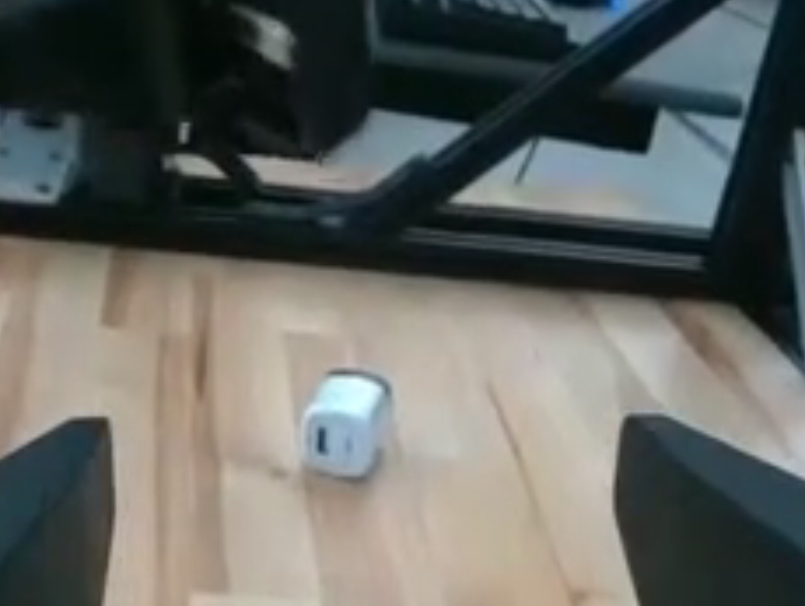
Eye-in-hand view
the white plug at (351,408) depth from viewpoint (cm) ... 43.8
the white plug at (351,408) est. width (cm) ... 3.5
